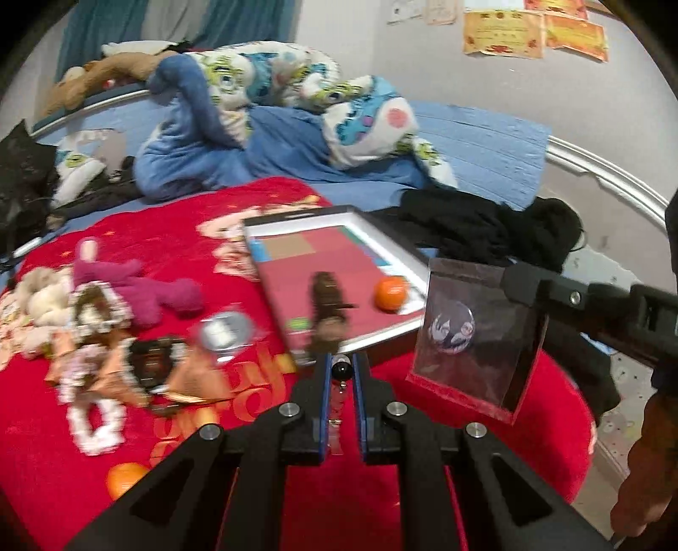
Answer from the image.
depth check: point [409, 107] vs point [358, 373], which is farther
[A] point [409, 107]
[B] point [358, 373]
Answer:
A
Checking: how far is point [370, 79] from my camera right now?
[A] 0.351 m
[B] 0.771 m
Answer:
B
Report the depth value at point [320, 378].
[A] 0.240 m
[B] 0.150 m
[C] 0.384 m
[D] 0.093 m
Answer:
D
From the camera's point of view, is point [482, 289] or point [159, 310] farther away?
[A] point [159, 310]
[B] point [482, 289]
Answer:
A
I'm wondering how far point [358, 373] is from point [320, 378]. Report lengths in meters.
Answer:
0.015 m
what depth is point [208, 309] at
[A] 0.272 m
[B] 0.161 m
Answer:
A
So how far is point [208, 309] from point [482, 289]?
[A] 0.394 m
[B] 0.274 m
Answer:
B
